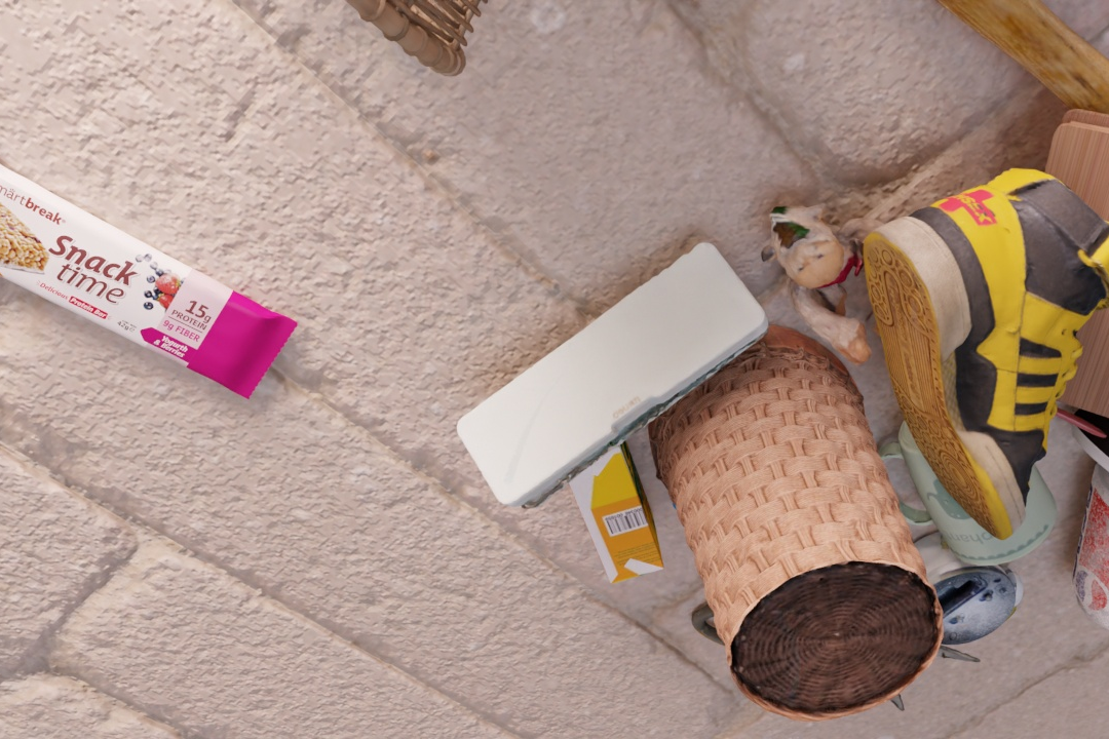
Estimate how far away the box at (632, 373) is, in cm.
58.1
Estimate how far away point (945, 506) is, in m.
0.640
